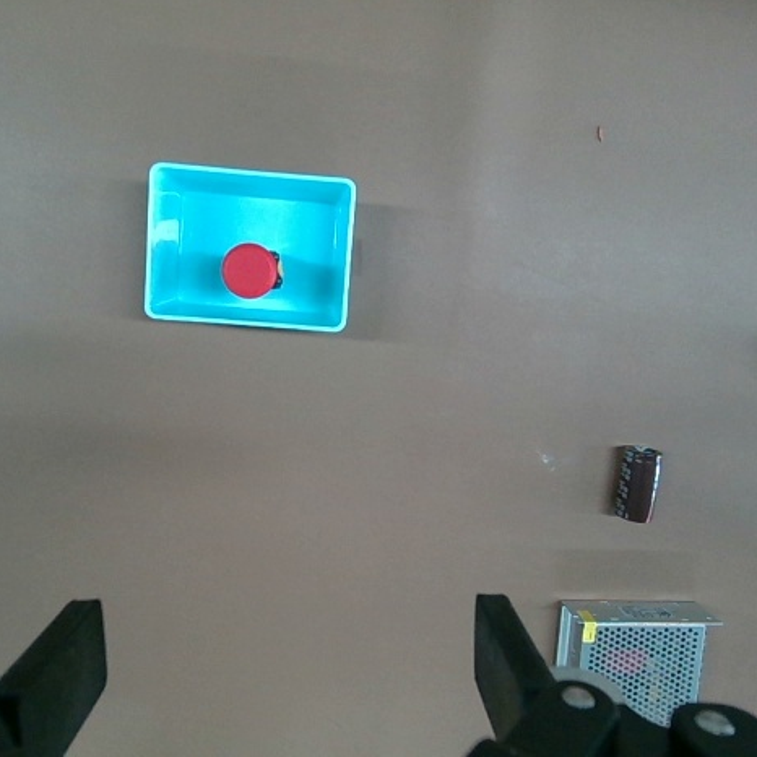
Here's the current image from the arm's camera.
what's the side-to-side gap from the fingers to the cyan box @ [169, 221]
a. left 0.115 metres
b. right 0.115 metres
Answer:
a. left 0.115 metres
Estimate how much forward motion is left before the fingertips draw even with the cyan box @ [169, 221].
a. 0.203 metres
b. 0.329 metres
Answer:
b. 0.329 metres
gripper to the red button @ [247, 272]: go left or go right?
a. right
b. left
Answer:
b. left
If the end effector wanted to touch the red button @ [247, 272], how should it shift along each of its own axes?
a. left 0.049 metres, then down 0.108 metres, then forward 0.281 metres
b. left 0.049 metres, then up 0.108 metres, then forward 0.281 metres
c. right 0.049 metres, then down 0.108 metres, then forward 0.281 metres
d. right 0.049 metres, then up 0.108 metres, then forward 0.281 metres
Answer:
b. left 0.049 metres, then up 0.108 metres, then forward 0.281 metres
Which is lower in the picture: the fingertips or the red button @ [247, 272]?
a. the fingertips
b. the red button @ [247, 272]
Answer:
a. the fingertips
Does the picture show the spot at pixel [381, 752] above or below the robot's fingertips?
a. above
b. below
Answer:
b. below
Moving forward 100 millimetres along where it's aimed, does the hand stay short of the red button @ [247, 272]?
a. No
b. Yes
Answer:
b. Yes
